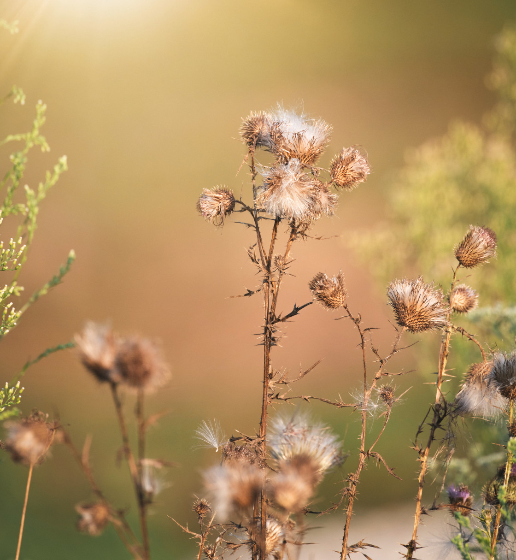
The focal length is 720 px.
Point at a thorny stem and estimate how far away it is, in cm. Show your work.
Position in the image: (505, 484)
Edge pixels: (492, 559), (513, 398)
Apparent size = sqrt((513 - 492)^2 + (559 - 398)^2) = 162 px
Real size ≈ 10.6 cm
Depth = focal length * real size / apparent size = 720 * 10.6 / 162 = 47.1 cm
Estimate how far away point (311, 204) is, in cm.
52.0
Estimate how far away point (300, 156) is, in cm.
53.0
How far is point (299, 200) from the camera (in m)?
0.514
